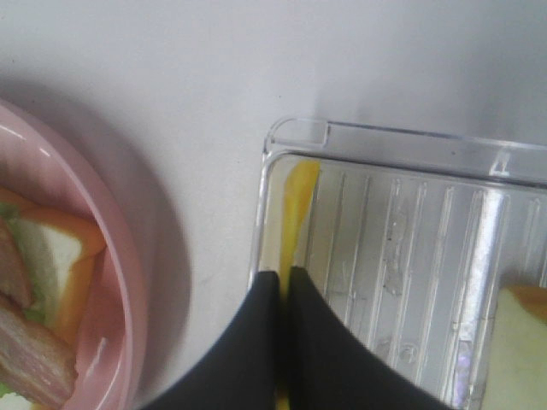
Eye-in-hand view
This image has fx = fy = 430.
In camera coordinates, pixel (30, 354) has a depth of 18.1 cm.
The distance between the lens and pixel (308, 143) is 18.5 cm.
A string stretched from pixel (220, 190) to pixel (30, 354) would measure 10.5 cm.
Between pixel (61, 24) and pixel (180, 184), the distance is 9.2 cm.
